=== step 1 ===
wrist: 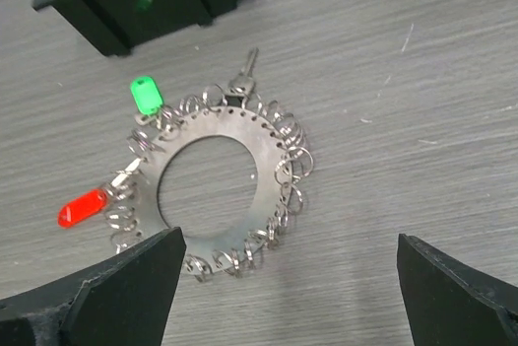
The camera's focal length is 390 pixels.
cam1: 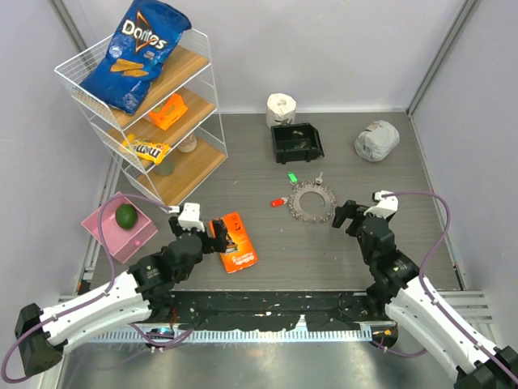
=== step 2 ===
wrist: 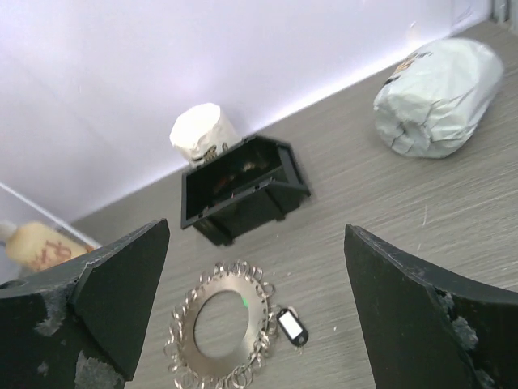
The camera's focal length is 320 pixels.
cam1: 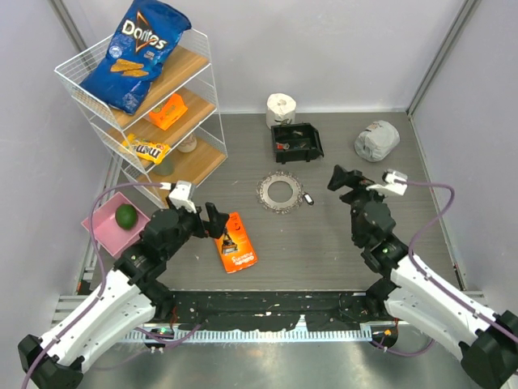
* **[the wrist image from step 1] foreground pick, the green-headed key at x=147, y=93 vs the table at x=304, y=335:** table
